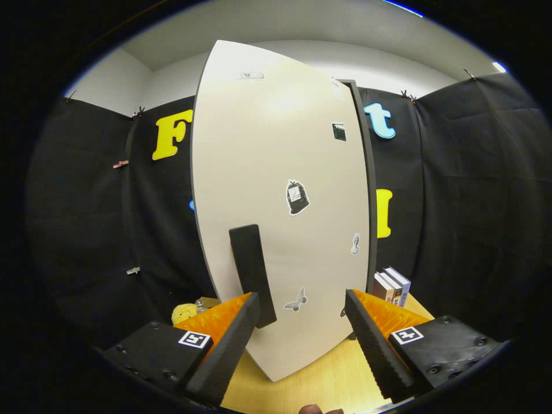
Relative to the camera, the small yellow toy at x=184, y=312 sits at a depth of 23 in.
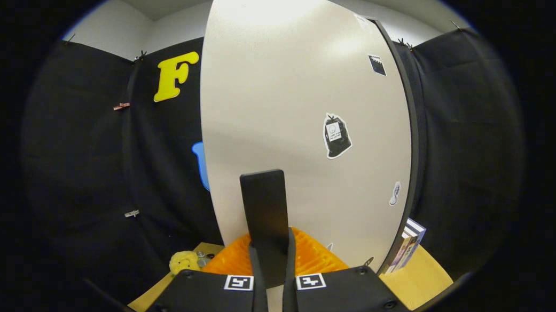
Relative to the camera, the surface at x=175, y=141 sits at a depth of 30 in.
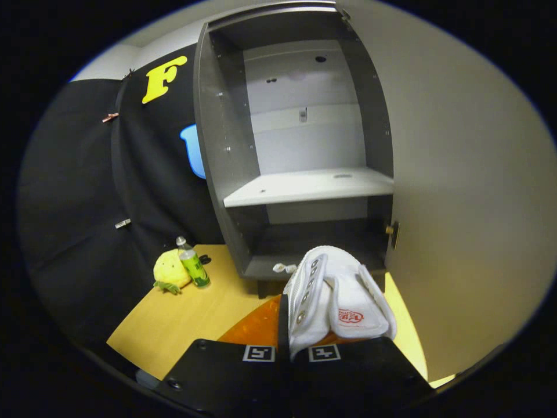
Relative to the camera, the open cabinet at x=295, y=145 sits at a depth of 22 in.
